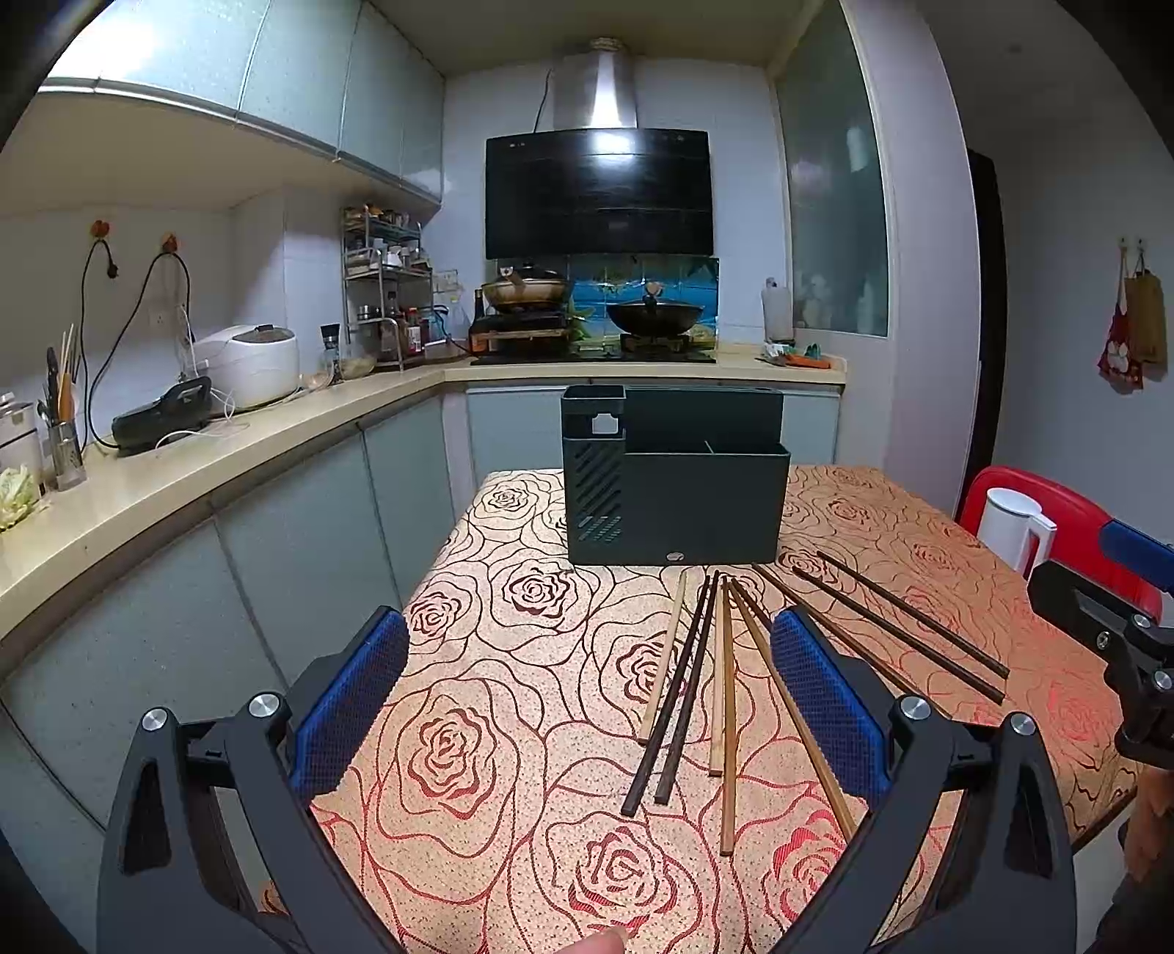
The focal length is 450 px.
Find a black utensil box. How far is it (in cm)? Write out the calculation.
Location: (670, 475)
Endpoints: (564, 474), (786, 476)
Span in pixels = sqrt((786 - 564)^2 + (476 - 474)^2) = 222 px
True span ≈ 20.4 cm
Depth = focal length * true span / span in pixels = 450 * 20.4 / 222 = 41.4 cm
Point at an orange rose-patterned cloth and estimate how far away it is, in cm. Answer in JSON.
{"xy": [475, 820], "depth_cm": 18.3}
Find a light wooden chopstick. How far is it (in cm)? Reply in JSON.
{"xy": [727, 624], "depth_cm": 33.0}
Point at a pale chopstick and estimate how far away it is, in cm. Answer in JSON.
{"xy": [679, 601], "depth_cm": 36.5}
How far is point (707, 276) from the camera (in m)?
1.581
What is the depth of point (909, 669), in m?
0.255
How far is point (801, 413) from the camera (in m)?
1.200
